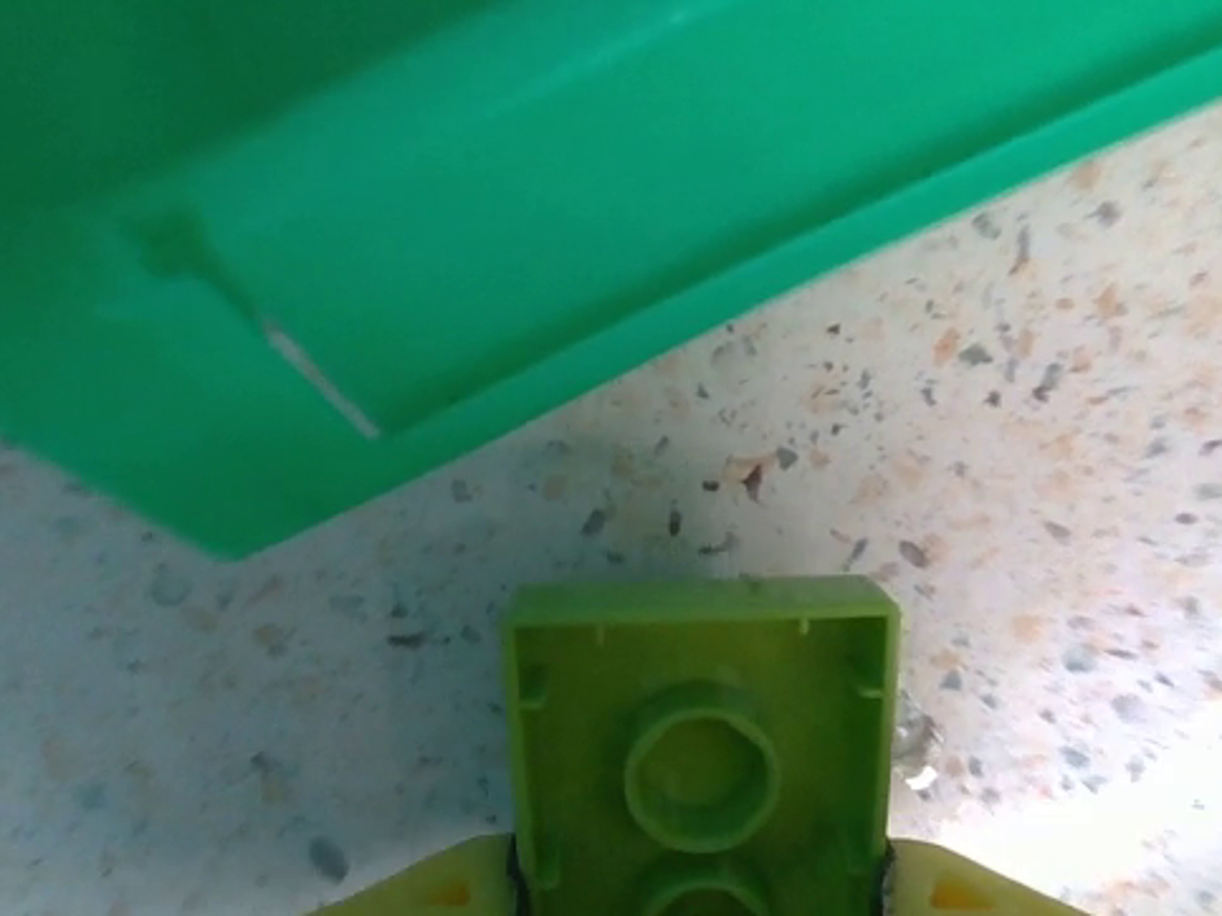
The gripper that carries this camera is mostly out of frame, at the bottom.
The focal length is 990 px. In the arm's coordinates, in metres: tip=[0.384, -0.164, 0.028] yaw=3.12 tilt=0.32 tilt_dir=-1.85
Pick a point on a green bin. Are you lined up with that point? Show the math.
Green bin: at (514, 163)
Spot straight below the gripper: (701, 901)
Gap right in the picture ≈ -0.012 m
Gap up in the picture ≈ 0.061 m
Picture right, in the arm's axes = (cos(yaw), sin(yaw)) = (cos(3.12), sin(3.12)) = (-1.000, 0.022)
Picture up, in the arm's axes = (-sin(yaw), cos(yaw)) = (-0.022, -1.000)
Move = gap right · picture right + gap up · picture up = -0.012 · (-1.000, 0.022) + 0.061 · (-0.022, -1.000) = (0.011, -0.061) m
Target = tip + move = (0.384, -0.164) + (0.011, -0.061) = (0.395, -0.225) m
Distance to move = √(0.011² + (-0.061)²) = 0.062 m
Lined up (within 0.02 m)? 0.062 ≥ 0.02, so no
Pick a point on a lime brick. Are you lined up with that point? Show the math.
Lime brick: at (702, 697)
Spot straight below the gripper: (701, 901)
Gap right in the picture ≈ 0.000 m
Gap up in the picture ≈ 0.023 m
Picture right, in the arm's axes = (cos(yaw), sin(yaw)) = (cos(3.12), sin(3.12)) = (-1.000, 0.022)
Picture up, in the arm's axes = (-sin(yaw), cos(yaw)) = (-0.022, -1.000)
Move = gap right · picture right + gap up · picture up = 0.000 · (-1.000, 0.022) + 0.023 · (-0.022, -1.000) = (-0.001, -0.023) m
Target = tip + move = (0.384, -0.164) + (-0.001, -0.023) = (0.383, -0.187) m
Distance to move = √((-0.001)² + (-0.023)²) = 0.023 m
Lined up (within 0.02 m)? 0.023 ≥ 0.02, so no
